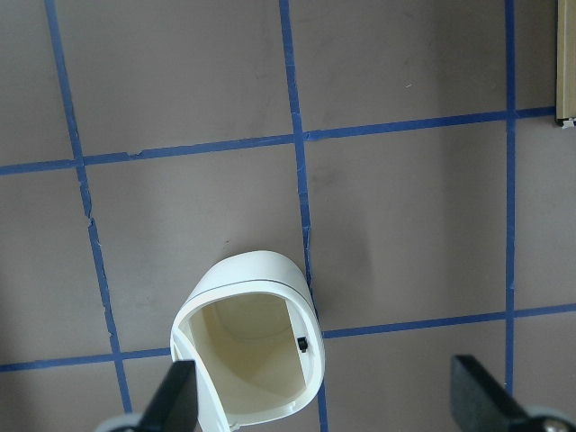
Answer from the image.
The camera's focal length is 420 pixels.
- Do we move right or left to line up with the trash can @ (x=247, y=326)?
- For the trash can @ (x=247, y=326), it's left.
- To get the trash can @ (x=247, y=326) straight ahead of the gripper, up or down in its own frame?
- It's down in the gripper's frame.
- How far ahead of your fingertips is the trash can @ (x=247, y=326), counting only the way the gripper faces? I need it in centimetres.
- Close to 32.2 cm.
